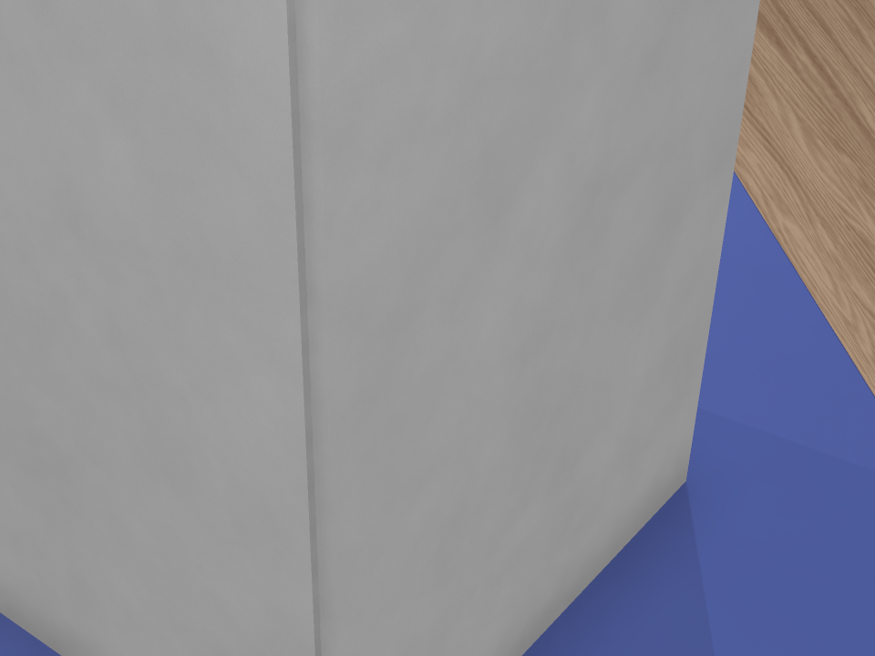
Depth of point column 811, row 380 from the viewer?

39.1 inches

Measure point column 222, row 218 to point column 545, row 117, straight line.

5.2 inches

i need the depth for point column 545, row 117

24.7 inches

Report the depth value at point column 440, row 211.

23.4 inches

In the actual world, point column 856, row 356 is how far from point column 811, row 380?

55.3 inches

